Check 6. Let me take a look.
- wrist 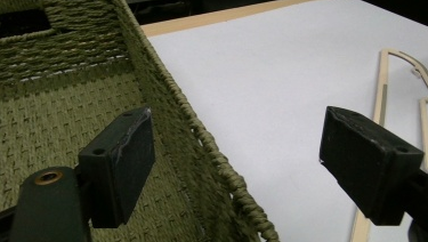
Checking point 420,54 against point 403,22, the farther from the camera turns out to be point 403,22.
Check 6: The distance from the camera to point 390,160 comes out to 6.8cm.
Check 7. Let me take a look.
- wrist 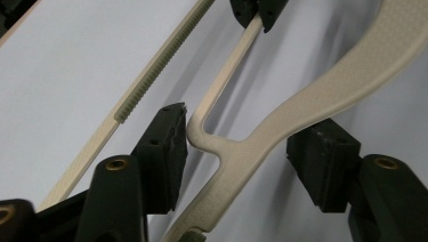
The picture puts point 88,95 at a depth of 23.0cm.
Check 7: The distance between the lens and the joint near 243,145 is 9.2cm.
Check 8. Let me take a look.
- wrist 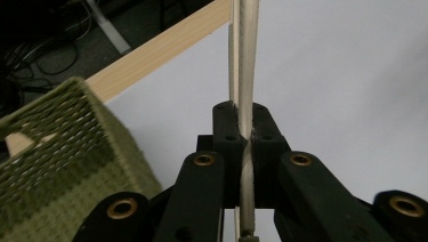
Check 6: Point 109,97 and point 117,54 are 9.3cm apart.
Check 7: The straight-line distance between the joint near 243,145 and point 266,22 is 6.5cm.
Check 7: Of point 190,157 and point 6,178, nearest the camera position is point 190,157.
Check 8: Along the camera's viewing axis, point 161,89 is 41.8cm out.
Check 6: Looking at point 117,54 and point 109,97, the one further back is point 117,54.
